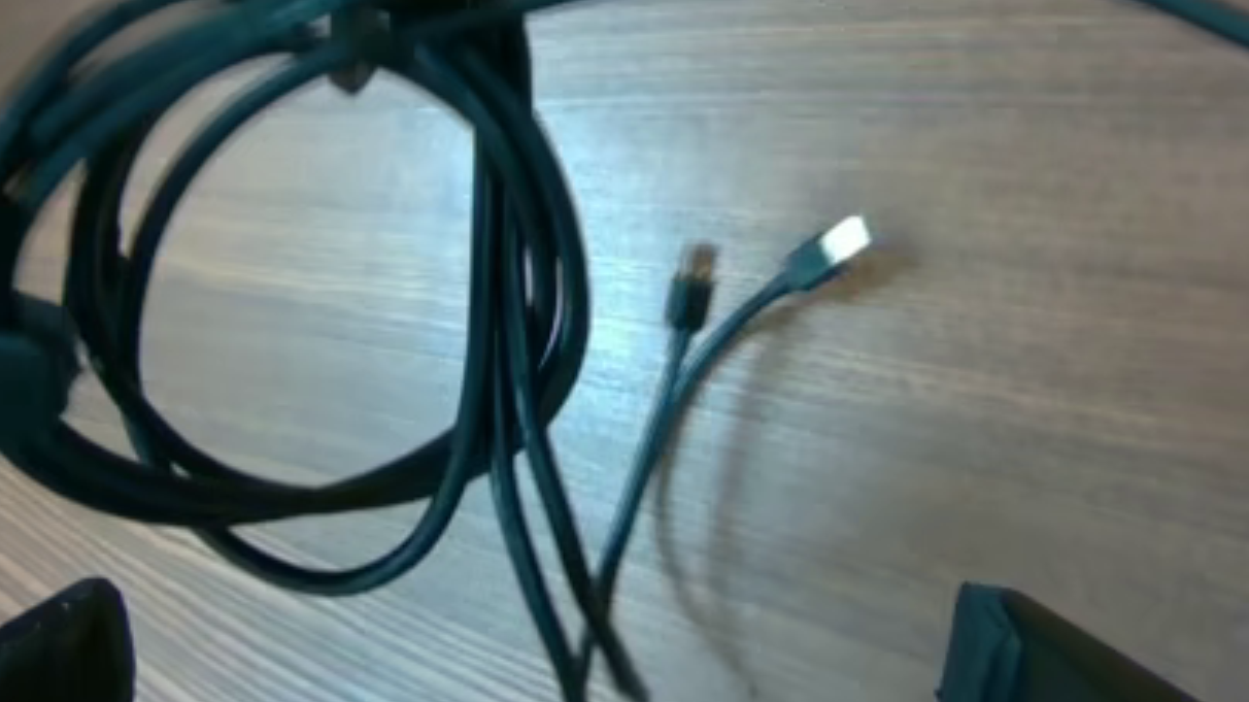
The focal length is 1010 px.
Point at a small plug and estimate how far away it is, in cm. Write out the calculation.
Position in the image: (820, 258)
Edge pixels: (782, 282), (867, 231)
Size in the image = sqrt((867 - 782)^2 + (282 - 231)^2) = 99 px
Real size ≈ 3.6 cm
Depth = focal length * real size / size in the image = 1010 * 3.6 / 99 = 36.7 cm
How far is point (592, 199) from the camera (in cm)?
43.3
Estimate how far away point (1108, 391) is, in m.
0.311
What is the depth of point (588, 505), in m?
0.404
